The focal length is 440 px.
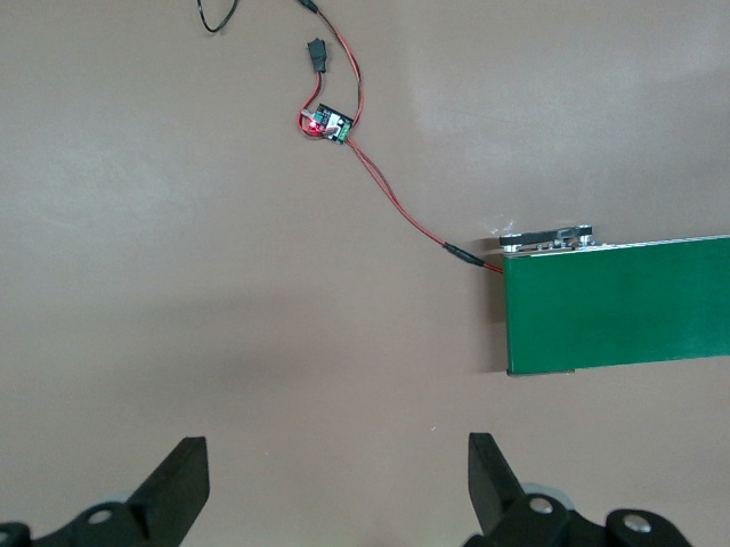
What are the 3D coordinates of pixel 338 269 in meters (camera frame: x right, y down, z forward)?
(-0.042, -0.012, 0.608)

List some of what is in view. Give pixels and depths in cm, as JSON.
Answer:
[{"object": "conveyor belt", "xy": [621, 303], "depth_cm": 53.4}]

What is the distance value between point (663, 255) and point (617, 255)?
5.4 centimetres

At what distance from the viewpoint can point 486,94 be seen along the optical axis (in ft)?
1.852

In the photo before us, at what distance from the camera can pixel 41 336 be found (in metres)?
0.633

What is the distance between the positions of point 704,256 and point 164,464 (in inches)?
24.08

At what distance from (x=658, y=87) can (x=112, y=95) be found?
0.706 m

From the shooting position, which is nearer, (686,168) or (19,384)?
(686,168)

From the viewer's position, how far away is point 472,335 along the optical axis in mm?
619

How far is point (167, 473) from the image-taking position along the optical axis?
124 mm

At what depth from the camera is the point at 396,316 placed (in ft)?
2.024

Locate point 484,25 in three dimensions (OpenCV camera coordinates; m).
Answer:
(0.145, -0.318, 0.550)

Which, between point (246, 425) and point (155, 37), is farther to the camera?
point (246, 425)

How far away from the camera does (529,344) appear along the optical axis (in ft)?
1.797

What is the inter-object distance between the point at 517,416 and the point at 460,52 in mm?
503

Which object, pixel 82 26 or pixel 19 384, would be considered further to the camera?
pixel 19 384

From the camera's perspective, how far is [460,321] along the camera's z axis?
2.021 ft

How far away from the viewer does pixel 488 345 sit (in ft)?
2.037
